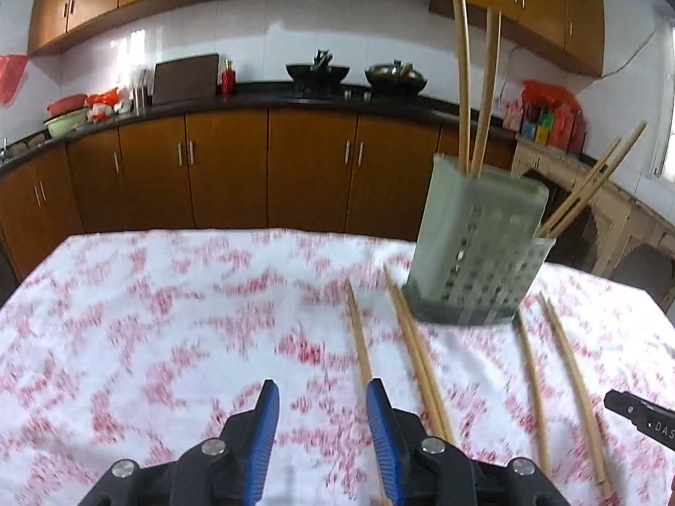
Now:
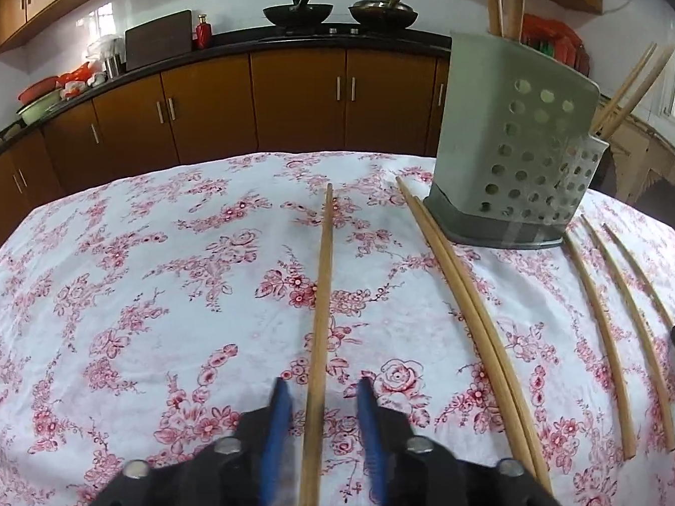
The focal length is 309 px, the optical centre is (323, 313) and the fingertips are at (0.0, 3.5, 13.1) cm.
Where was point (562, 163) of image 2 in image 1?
[508, 263]
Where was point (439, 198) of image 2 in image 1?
[413, 286]
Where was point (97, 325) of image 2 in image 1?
[151, 357]
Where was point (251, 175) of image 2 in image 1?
[270, 252]
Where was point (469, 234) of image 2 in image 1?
[432, 315]
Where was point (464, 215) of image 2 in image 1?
[429, 301]
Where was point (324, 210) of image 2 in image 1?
[326, 292]
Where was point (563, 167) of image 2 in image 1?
[510, 265]
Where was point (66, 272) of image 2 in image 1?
[116, 308]
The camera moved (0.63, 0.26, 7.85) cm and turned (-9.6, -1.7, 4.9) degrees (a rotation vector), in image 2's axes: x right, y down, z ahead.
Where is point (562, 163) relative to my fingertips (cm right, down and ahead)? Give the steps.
In image 1: (508, 263)
Lens distortion: too large to triangulate
Depth: about 14.0 cm
Right of the camera: about 15.9 cm
Down from the camera: about -10.0 cm
Offset = (right, down, depth) - fingertips = (15.9, -10.0, 14.0) - (0.0, 3.5, 13.1) = (15.9, -13.5, 0.9) cm
Is that point where the fingertips would close? no
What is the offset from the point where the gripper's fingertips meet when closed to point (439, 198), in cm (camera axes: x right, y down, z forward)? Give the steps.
In image 1: (413, 286)
Lens distortion: too large to triangulate
Depth: about 20.2 cm
Right of the camera: about 8.4 cm
Down from the camera: about -8.4 cm
Offset = (right, down, depth) - fingertips = (8.4, -8.4, 20.2) - (0.0, 3.5, 13.1) = (8.4, -11.9, 7.1) cm
Is that point where the fingertips would close? no
